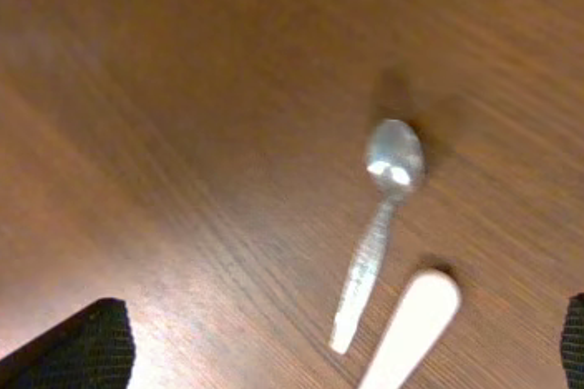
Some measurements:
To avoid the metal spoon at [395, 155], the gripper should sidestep left.
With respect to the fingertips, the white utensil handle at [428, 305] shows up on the right side of the frame.
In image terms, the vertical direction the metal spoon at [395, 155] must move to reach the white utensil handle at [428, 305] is down.
